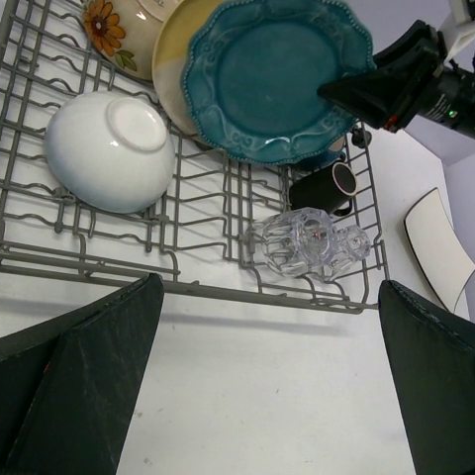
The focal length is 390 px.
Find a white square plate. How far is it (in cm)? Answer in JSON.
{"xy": [439, 252], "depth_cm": 81.7}
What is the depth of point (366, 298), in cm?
60.6
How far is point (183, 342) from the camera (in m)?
0.395
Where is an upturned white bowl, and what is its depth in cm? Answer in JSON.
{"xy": [107, 149], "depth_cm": 32.7}
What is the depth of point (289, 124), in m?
0.461
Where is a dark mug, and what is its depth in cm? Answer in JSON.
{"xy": [328, 186], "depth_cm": 50.8}
